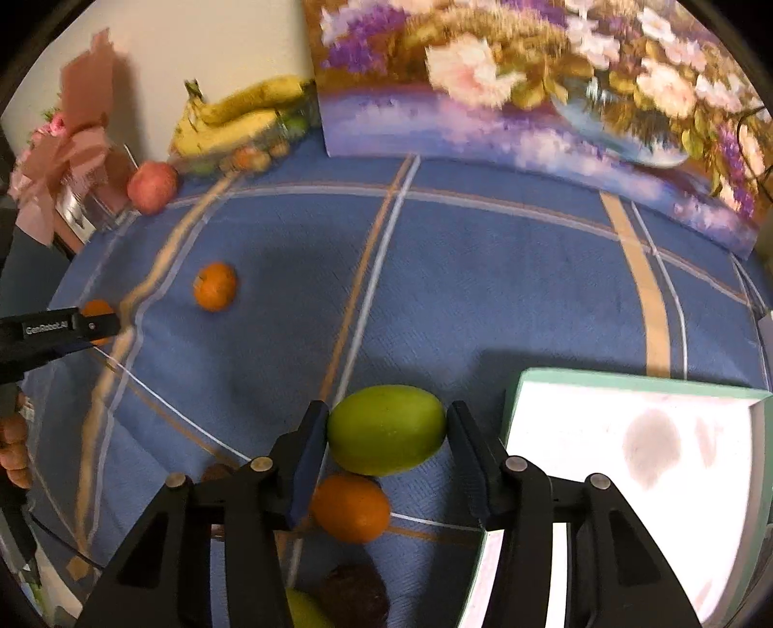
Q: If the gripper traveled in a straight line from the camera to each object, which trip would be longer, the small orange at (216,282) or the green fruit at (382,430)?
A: the small orange
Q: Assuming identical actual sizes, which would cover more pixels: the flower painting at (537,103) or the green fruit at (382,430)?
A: the green fruit
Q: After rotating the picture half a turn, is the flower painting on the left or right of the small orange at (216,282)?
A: left
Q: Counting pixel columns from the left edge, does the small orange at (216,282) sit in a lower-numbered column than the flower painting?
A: yes
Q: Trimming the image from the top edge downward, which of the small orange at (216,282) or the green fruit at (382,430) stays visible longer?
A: the green fruit
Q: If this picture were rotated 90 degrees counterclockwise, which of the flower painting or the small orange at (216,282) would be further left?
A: the flower painting
